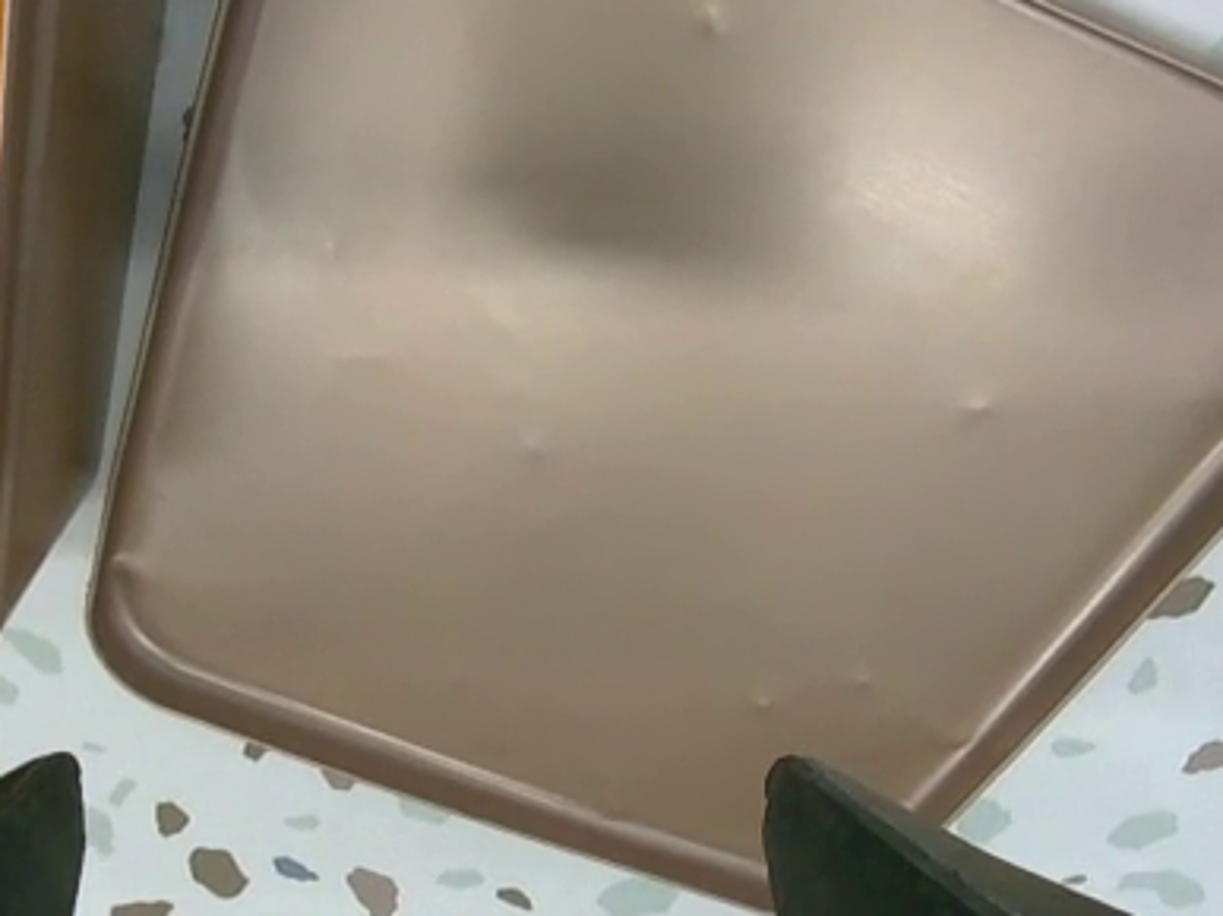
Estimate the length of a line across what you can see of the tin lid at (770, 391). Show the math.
Actual size ≈ 19.4 cm
Edge pixels: (185, 189), (1213, 544)
Size in the image = √((1213 - 185)² + (544 - 189)²) = 1088 px
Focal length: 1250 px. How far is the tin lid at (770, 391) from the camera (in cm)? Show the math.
Distance = focal length × actual size / size in the image = 1250 × 19.4 / 1088 = 22.3 cm
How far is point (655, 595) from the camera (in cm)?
25.2
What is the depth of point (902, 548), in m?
0.238
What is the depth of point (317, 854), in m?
0.312
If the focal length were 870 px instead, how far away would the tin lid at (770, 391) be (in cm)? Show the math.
Distance = focal length × actual size / size in the image = 870 × 19.4 / 1088 = 15.5 cm
